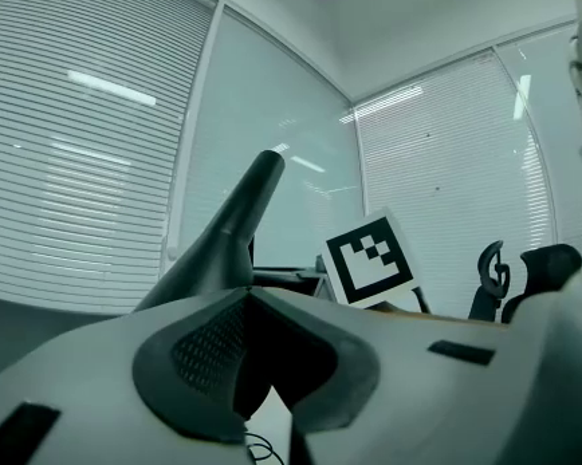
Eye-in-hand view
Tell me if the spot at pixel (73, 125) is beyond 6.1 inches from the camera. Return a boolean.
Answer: True
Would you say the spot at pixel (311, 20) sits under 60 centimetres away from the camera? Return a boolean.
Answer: False
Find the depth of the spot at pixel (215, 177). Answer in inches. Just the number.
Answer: 24.3
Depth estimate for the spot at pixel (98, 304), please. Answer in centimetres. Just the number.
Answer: 36.9
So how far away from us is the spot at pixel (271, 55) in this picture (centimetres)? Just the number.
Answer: 84.0
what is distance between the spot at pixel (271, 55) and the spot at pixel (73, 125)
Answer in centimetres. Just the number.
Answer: 101.9
